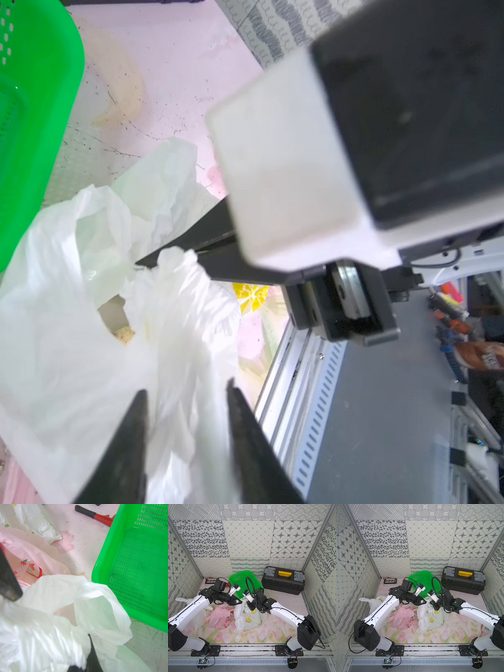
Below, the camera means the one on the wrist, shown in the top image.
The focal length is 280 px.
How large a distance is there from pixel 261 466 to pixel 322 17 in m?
0.694

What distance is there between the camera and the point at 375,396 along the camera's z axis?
0.586 m

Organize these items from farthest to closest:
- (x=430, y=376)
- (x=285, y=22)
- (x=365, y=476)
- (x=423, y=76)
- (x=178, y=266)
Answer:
1. (x=430, y=376)
2. (x=285, y=22)
3. (x=365, y=476)
4. (x=178, y=266)
5. (x=423, y=76)

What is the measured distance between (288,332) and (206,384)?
392mm

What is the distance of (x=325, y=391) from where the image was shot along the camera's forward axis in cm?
49.4

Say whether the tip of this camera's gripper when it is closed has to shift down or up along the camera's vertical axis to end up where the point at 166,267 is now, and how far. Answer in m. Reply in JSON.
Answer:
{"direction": "up", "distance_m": 0.042}

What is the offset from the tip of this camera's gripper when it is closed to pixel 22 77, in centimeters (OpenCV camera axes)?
(-21.4, -22.0, 15.1)

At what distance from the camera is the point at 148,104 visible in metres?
0.373

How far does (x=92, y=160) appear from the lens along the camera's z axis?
301 millimetres

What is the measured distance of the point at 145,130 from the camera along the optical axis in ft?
1.186

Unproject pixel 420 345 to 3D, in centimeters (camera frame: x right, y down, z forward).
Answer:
(37.0, 19.9, 75.5)

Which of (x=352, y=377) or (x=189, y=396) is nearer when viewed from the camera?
(x=189, y=396)

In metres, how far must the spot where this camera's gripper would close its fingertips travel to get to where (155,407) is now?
0.012

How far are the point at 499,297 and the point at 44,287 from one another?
152.9 centimetres

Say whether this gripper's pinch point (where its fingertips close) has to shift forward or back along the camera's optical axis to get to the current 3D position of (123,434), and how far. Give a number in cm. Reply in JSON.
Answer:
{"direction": "back", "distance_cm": 2.5}

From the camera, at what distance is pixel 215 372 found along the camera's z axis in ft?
0.300

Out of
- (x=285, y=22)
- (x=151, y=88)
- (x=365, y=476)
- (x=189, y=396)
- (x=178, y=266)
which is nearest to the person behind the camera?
(x=189, y=396)

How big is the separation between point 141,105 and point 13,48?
15.7 cm

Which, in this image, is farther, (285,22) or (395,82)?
(285,22)

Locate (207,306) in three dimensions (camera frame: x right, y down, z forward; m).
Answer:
(-0.017, 0.019, 0.104)

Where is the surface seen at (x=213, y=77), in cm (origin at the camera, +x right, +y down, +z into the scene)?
(-7.0, -28.4, 48.0)

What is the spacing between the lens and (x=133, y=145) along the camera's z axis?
1.127 ft

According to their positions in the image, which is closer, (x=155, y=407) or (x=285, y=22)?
(x=155, y=407)

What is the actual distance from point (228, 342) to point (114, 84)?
1.248 ft

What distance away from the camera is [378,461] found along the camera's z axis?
55.0 cm

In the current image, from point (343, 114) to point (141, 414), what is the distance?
0.278ft

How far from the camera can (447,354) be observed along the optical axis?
0.829 m
